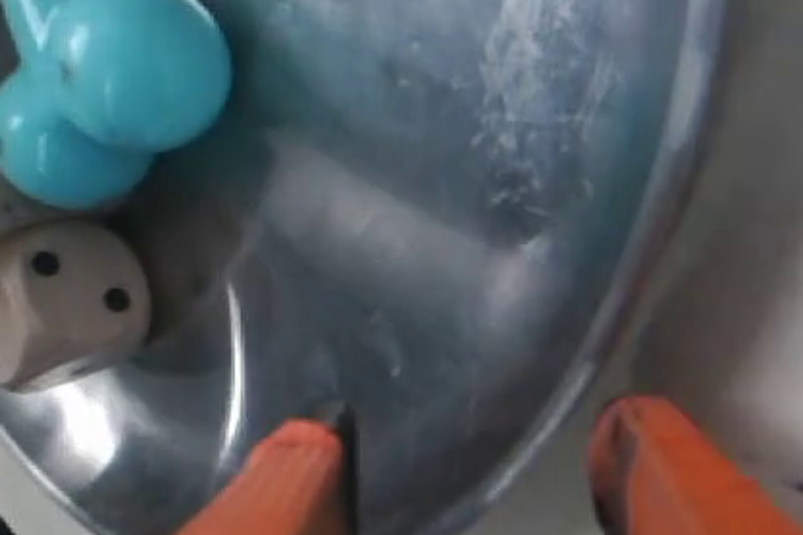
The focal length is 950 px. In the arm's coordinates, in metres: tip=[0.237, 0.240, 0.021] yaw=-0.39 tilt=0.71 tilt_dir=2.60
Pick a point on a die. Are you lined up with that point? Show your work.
Die: pixel (58, 293)
Where the gripper would land if lowered straight down: (573, 422)
Error right in the picture ≈ -0.113 m
Error up in the picture ≈ -0.003 m
Picture right, in the arm's axes = (cos(yaw), sin(yaw)) = (cos(-0.39), sin(-0.39)) = (0.925, -0.380)
Picture up, in the arm's axes = (-sin(yaw), cos(yaw)) = (0.380, 0.925)
Move = error right × picture right + error up × picture up = -0.113 × (0.925, -0.380) + (-0.003) × (0.380, 0.925) = (-0.106, 0.040) m
Goal = tip + move = (0.237, 0.240) + (-0.106, 0.040) = (0.131, 0.280) m
Length of the move = √((-0.106)² + 0.040²) = 0.113 m
Lined up (within 0.02 m)? 0.113 ≥ 0.02, so no
